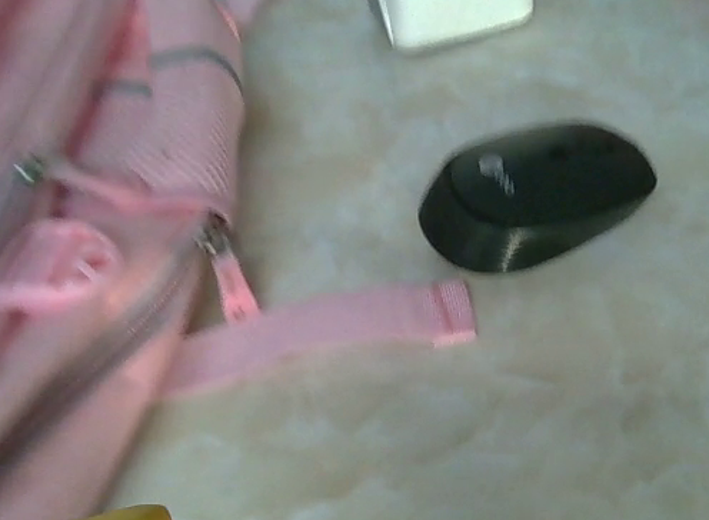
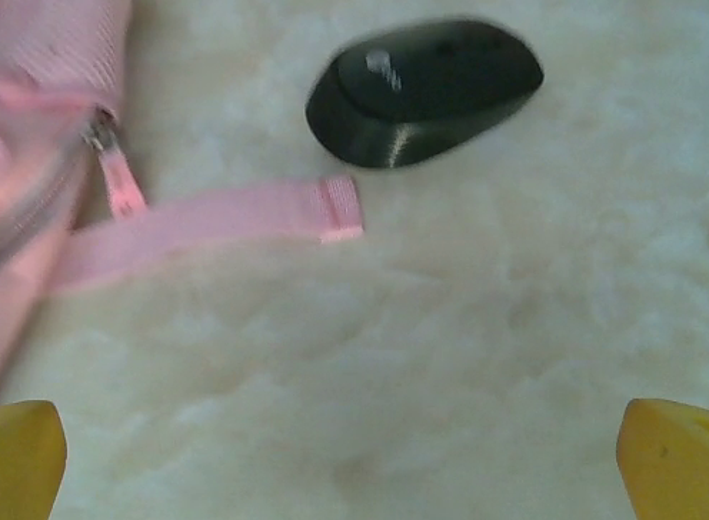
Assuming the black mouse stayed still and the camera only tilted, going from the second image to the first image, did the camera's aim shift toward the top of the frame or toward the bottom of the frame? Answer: toward the top of the frame
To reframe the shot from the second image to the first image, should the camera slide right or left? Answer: left
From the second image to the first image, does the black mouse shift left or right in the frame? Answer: right
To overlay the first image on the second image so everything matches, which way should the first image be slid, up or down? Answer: up
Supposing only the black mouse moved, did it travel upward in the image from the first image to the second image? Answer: yes
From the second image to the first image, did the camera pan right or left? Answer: left
